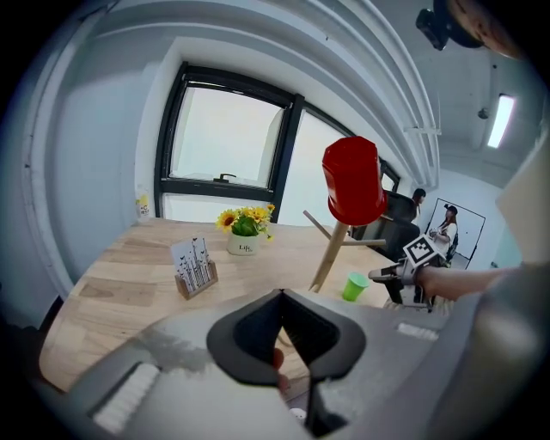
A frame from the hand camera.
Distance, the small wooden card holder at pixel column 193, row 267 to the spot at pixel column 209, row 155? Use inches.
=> About 35.1 in.
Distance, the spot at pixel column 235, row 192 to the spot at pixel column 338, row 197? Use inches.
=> About 37.4 in.
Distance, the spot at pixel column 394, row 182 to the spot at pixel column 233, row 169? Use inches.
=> About 111.6 in.
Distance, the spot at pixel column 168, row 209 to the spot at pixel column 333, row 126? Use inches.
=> About 65.6 in.
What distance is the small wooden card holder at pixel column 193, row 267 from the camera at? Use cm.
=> About 26.6 cm.
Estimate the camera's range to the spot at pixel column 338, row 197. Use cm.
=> About 12.2 cm.
